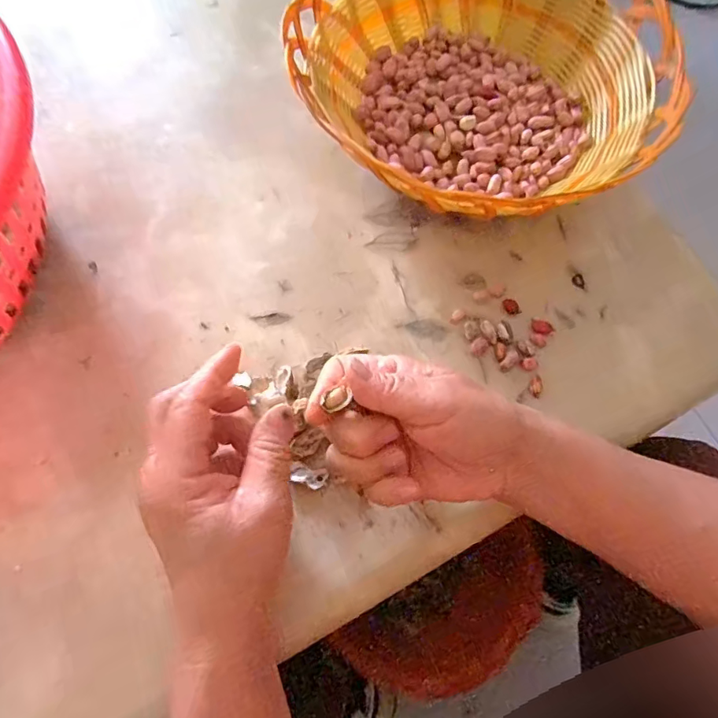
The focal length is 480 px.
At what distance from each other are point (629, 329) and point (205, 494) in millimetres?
296

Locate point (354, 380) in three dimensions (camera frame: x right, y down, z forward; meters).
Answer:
(-0.002, 0.010, 0.233)

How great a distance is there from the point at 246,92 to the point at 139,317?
0.676 ft

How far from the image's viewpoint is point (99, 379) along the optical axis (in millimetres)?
321

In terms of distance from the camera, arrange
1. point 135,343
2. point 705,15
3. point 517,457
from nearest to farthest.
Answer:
point 517,457 < point 135,343 < point 705,15

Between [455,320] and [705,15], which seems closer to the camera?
[455,320]

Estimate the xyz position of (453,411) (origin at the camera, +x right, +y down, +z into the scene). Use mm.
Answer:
(47, 25, 234)

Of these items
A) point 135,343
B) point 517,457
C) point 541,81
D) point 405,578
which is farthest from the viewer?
point 541,81

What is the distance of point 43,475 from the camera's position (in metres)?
0.305

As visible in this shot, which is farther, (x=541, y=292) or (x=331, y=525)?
(x=541, y=292)

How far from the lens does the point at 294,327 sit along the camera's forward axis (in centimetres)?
33.5

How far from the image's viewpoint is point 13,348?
0.324 m

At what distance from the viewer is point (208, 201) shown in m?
0.362

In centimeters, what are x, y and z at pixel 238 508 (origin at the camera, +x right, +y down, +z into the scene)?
(-5.3, 6.5, 21.9)

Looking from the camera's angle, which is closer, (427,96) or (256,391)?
(256,391)

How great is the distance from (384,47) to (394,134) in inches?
3.40

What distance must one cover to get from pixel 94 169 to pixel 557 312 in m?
0.365

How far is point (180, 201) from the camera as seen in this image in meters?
0.363

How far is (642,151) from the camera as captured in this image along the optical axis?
0.293 meters

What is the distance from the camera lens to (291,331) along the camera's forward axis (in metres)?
0.334

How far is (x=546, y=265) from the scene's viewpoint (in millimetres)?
349

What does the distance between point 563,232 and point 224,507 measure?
30.1 cm

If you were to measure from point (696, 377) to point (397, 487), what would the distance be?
0.779ft
